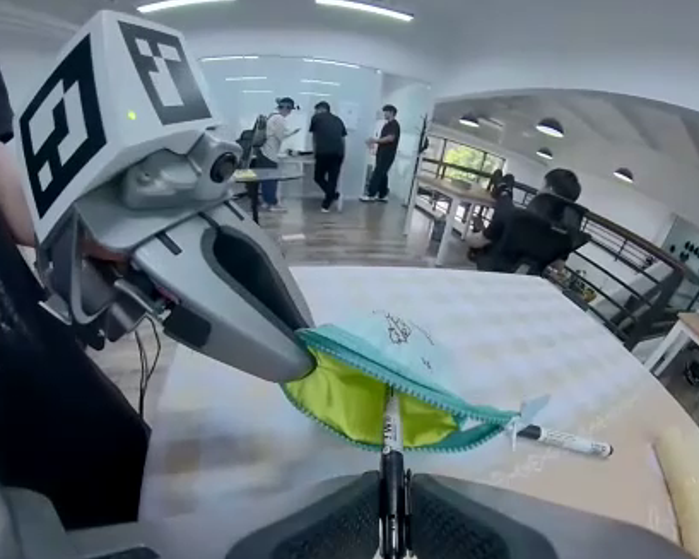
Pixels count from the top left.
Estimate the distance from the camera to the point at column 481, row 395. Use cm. ~24.7 centimeters
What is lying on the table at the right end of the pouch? A marker pen
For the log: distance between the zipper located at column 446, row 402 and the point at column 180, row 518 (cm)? ~21.6 centimeters
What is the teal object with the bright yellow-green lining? A zippered pouch
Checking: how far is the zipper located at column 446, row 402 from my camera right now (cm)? ~11.4 centimeters
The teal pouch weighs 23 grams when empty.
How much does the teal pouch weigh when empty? The teal pouch weighs 23 grams when empty.
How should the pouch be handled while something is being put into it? Hold its edge so it stays open
